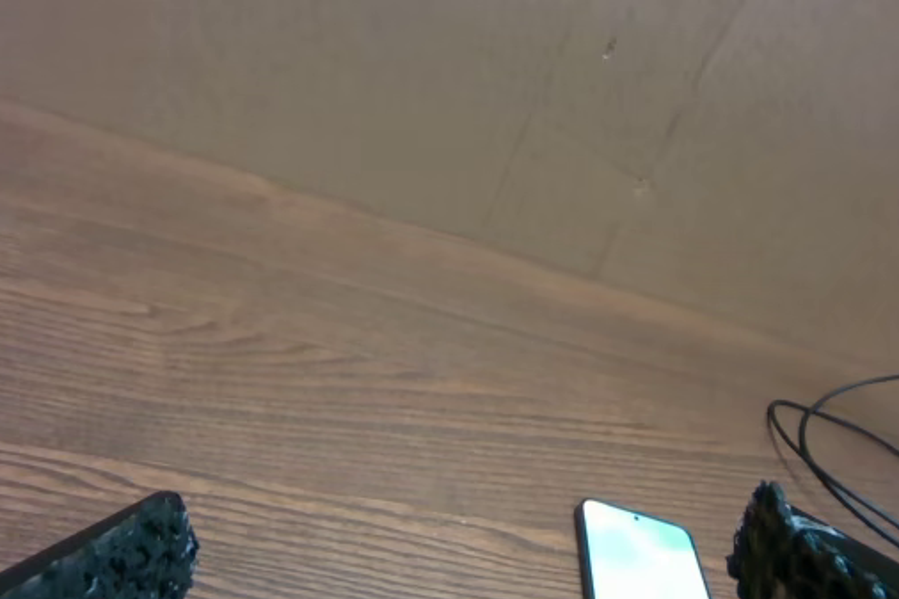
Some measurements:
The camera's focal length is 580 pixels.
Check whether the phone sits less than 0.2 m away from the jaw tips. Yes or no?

No.

